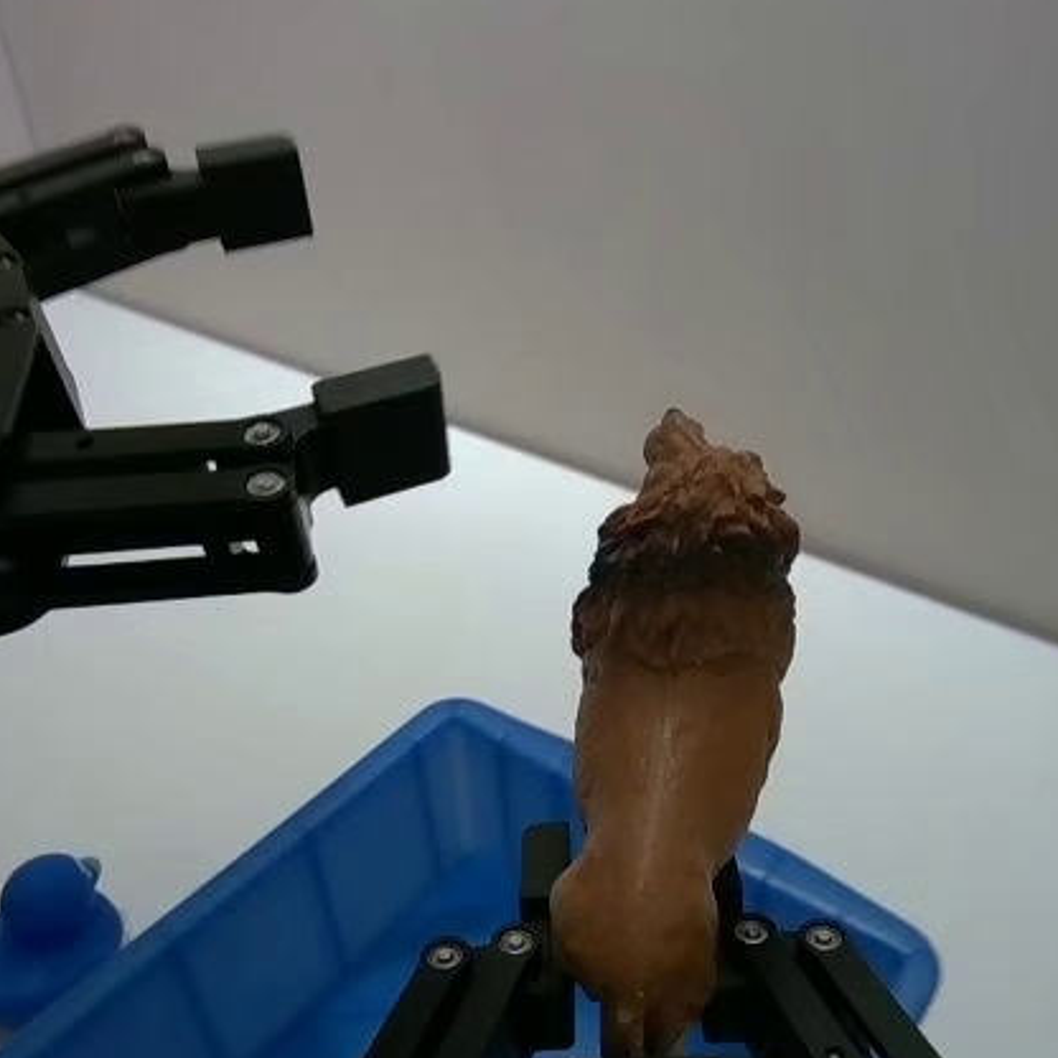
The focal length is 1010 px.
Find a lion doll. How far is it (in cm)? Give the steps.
Location: (677, 726)
Endpoints: (614, 1043), (714, 443)
Size in the image = √((714 - 614)² + (1043 - 443)²) = 608 px
Physical size ≈ 9.1 cm
Depth = focal length × physical size / size in the image = 1010 × 9.1 / 608 = 15.1 cm
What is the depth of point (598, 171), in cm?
51.9
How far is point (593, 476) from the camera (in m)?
0.61
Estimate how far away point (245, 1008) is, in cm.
29.7
